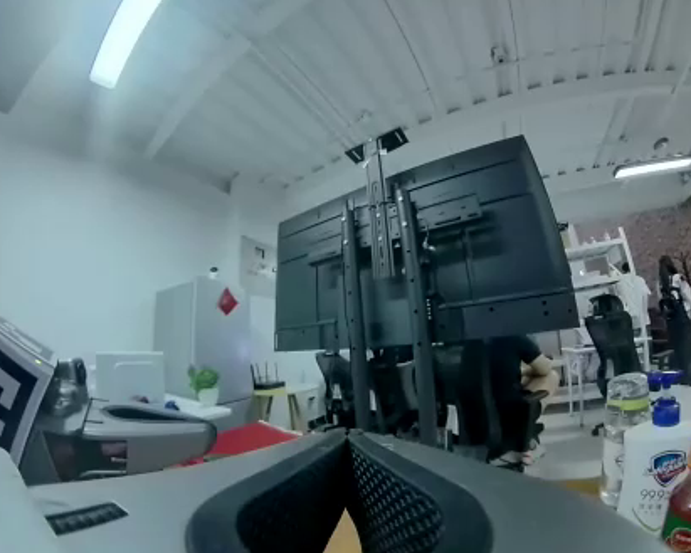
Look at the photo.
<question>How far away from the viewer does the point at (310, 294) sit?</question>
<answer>1127 millimetres</answer>
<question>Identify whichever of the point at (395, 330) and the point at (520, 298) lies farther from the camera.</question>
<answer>the point at (395, 330)</answer>
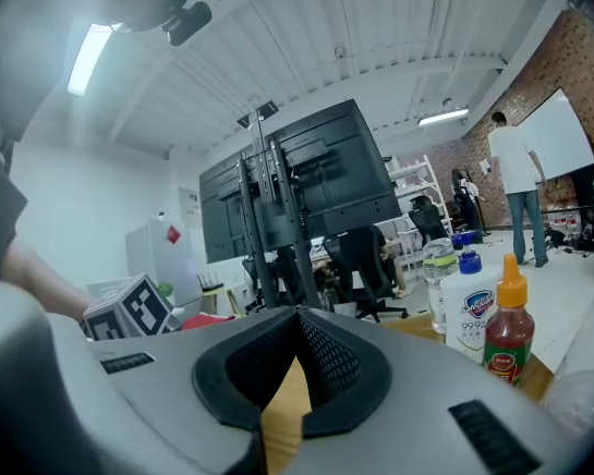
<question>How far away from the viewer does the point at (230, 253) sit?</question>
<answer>966 millimetres</answer>
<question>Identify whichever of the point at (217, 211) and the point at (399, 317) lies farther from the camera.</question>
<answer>the point at (399, 317)</answer>
